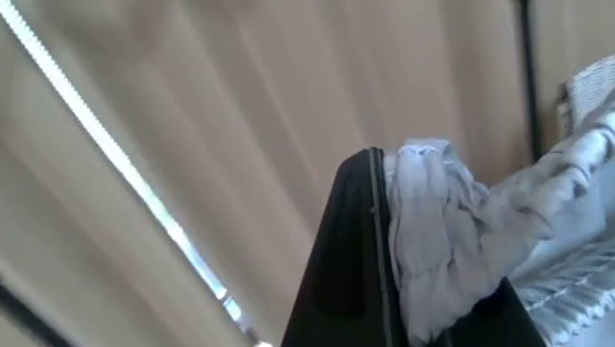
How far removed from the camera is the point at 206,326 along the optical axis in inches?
40.67

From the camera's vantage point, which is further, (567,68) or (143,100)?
(567,68)

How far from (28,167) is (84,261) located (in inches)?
7.40

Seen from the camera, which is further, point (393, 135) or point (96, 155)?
point (393, 135)

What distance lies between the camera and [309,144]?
0.925 metres

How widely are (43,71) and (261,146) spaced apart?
0.330 metres

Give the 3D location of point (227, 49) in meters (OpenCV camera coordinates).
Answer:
(-0.122, -0.193, 0.790)

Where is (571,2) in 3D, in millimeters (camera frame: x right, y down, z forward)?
(570, -371, 1038)

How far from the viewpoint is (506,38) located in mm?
981

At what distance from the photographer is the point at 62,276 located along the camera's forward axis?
0.854 metres

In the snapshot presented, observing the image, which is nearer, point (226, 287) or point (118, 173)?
point (118, 173)

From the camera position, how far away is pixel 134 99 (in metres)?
0.770

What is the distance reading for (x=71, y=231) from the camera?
33.39 inches

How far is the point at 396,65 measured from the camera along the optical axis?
916 mm

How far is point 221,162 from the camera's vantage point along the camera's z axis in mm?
882

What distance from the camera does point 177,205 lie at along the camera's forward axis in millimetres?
875

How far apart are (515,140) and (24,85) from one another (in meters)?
0.963

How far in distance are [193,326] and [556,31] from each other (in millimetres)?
993

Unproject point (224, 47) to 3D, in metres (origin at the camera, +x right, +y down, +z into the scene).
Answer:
(-0.125, -0.194, 0.784)

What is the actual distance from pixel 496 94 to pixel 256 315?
695 mm

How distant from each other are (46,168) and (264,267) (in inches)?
17.17
